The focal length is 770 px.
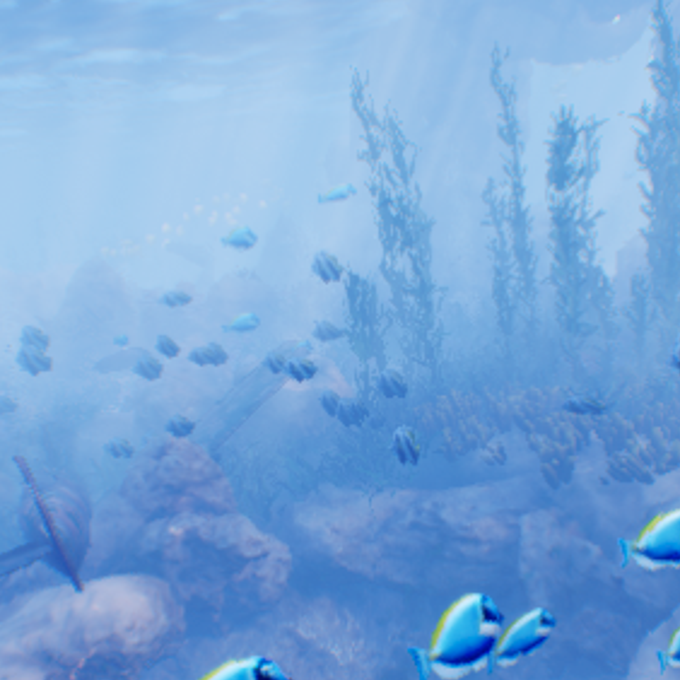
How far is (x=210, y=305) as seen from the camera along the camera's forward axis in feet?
99.9

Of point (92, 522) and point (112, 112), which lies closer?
point (92, 522)

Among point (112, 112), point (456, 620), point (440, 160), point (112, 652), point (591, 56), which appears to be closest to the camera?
point (456, 620)

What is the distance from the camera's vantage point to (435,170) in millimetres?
37544

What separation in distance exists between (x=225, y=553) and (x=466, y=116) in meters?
29.6

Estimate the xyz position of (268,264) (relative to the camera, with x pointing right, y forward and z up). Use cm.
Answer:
(-387, 4392, 405)

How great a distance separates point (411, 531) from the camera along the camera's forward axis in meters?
14.2

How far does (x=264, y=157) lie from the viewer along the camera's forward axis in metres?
76.4

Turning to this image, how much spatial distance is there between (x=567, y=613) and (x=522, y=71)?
3060cm

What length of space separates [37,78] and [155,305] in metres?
13.1

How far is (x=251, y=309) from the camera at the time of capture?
30610 mm

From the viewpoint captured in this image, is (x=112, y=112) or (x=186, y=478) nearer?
(x=186, y=478)

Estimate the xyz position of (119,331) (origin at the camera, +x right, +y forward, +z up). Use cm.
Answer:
(-843, 3030, 18)

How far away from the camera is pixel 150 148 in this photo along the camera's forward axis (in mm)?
81684

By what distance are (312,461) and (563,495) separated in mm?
6387

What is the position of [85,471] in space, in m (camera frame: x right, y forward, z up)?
(-6.81, 20.92, -3.63)

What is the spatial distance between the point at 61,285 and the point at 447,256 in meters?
19.5

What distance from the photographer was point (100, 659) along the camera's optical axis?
1085cm

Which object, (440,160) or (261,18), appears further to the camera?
(440,160)

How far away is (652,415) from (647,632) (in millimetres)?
5553

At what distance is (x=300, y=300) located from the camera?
31.3 meters

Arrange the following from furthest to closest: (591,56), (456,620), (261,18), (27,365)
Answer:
(591,56) > (261,18) > (27,365) > (456,620)

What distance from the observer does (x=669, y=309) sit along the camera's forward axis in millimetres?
16867
